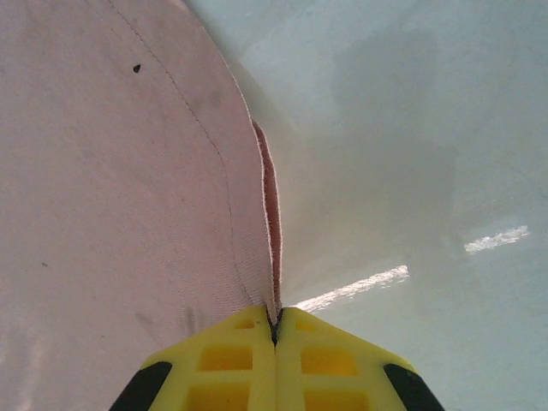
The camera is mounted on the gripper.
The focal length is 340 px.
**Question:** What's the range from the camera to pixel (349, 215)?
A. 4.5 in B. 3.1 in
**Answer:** A

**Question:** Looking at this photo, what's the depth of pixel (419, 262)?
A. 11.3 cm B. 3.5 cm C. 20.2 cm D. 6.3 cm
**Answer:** A

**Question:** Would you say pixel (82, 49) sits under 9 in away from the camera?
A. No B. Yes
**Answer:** B

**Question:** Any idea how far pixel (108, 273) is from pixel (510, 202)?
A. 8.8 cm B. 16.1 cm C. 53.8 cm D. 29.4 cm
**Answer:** B

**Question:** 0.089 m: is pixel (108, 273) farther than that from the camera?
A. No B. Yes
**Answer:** B

